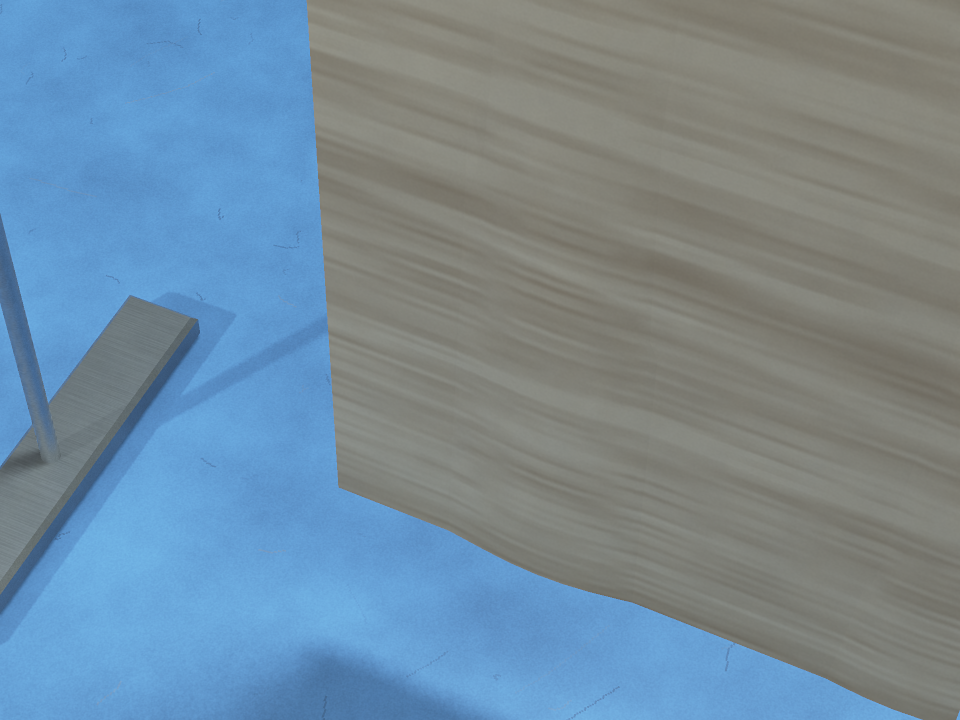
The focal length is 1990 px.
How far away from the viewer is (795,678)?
0.67m

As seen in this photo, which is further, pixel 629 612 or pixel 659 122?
pixel 629 612

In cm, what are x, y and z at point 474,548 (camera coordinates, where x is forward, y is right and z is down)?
(70.6, -0.2, 6.7)

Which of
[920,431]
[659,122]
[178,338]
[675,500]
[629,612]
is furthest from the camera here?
[178,338]

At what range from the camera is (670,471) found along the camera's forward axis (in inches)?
21.57

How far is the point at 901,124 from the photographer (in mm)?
429

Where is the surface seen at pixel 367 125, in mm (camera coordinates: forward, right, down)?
(502, -28, -59)

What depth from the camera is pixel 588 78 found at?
457 mm

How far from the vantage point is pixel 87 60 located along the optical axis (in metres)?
0.87

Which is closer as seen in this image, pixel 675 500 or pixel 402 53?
pixel 402 53

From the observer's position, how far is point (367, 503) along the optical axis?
718 millimetres

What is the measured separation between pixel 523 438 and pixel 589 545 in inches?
1.76

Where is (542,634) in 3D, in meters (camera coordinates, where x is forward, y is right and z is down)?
(0.683, 0.021, 0.094)

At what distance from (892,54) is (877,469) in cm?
13.2

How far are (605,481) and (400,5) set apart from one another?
0.16m

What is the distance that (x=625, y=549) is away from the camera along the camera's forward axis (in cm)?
58.2

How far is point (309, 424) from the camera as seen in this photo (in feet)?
2.43

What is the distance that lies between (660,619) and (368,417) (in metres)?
0.15

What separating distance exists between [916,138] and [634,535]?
183 millimetres

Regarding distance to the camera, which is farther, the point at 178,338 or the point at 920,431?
the point at 178,338

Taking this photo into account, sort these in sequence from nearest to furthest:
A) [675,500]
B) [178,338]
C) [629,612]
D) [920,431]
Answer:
1. [920,431]
2. [675,500]
3. [629,612]
4. [178,338]

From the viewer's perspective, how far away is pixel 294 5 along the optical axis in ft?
2.93

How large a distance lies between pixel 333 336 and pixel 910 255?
184mm
